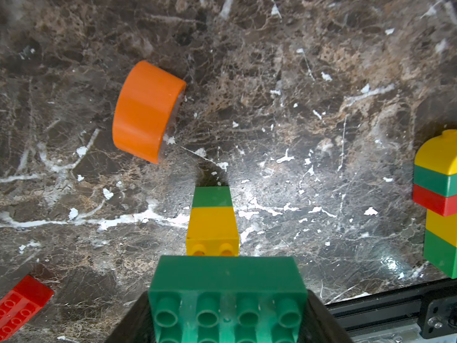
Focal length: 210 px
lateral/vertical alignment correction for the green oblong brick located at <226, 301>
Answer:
About 0.0 centimetres to the right and 1.4 centimetres up.
